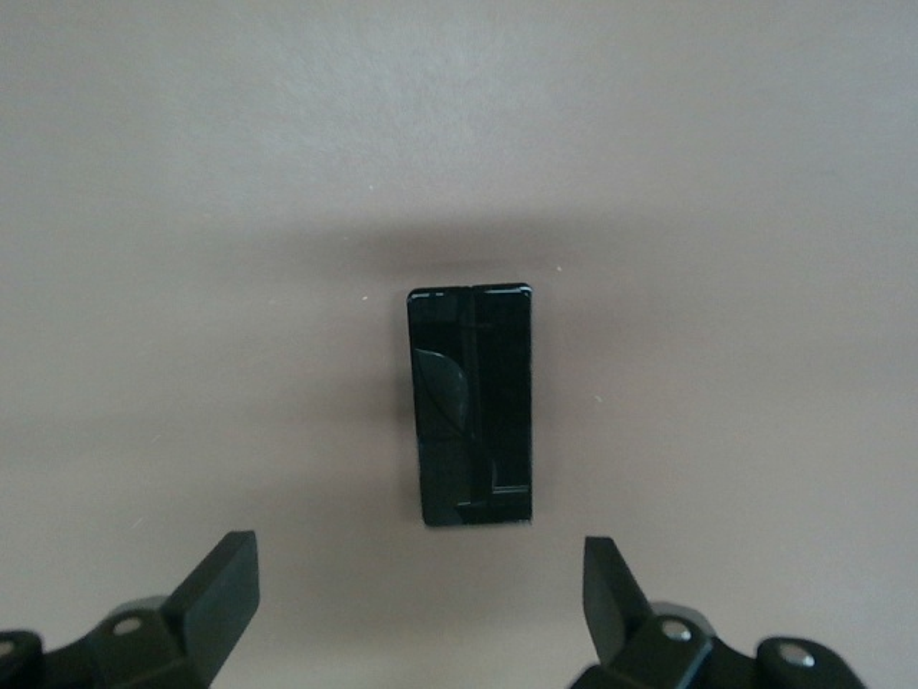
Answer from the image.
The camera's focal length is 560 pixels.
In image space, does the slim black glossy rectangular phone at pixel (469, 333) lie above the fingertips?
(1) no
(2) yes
2
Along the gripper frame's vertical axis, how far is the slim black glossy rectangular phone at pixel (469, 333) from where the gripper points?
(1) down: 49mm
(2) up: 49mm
2
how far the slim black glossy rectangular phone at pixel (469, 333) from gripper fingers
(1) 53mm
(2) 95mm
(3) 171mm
3
